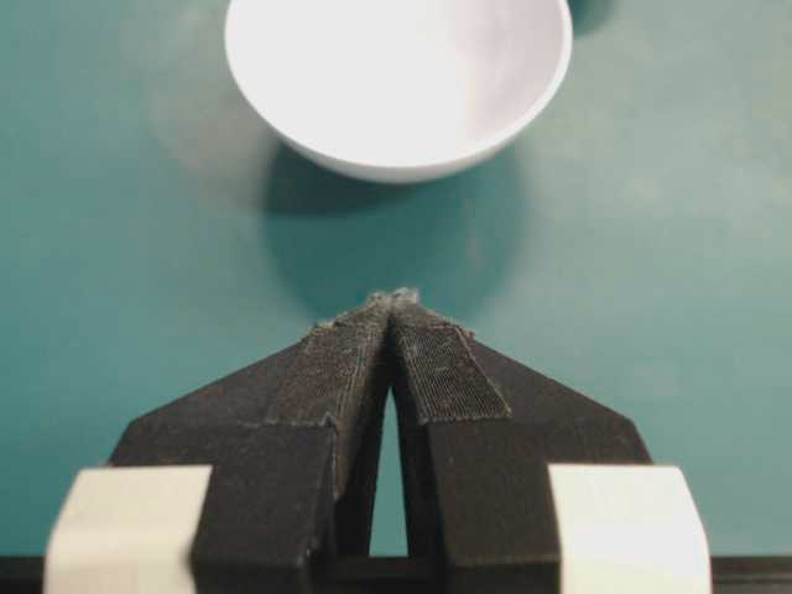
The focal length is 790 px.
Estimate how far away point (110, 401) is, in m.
0.28
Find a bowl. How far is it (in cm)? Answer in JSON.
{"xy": [384, 89], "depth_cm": 35.6}
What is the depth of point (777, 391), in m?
0.28
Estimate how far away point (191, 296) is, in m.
0.30
